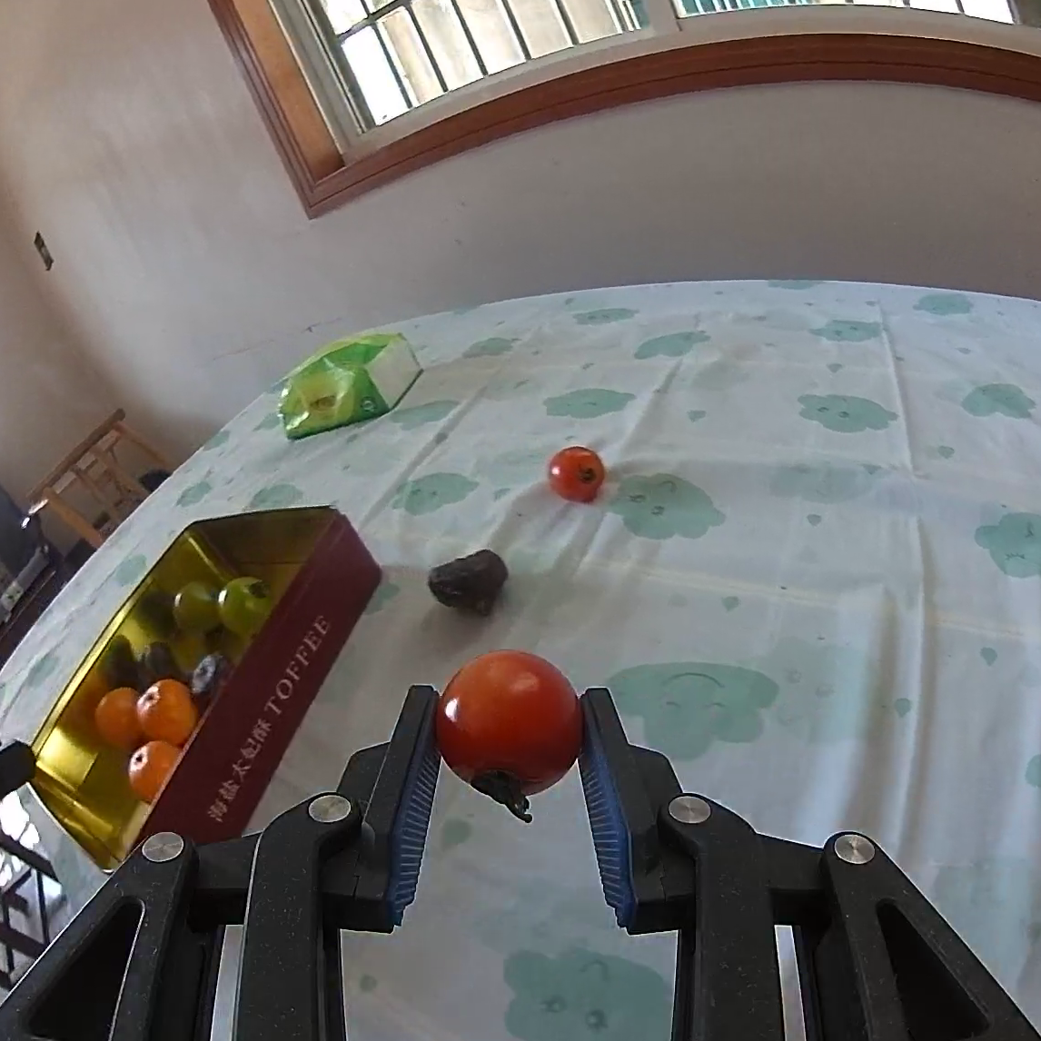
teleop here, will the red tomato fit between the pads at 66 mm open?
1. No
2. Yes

2.

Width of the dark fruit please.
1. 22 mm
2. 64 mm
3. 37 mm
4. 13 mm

3.

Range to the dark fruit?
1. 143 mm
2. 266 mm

2.

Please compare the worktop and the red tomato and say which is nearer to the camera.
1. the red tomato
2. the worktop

1.

